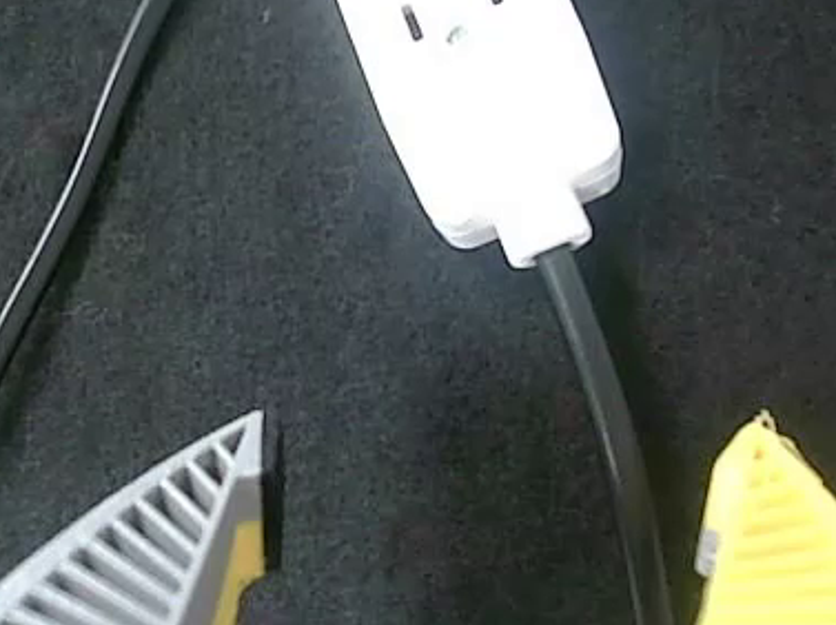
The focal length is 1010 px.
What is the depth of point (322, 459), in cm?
15.8
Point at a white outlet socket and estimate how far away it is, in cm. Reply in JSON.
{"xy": [475, 47], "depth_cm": 14.2}
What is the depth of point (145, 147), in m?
0.180
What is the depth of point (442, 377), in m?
0.155
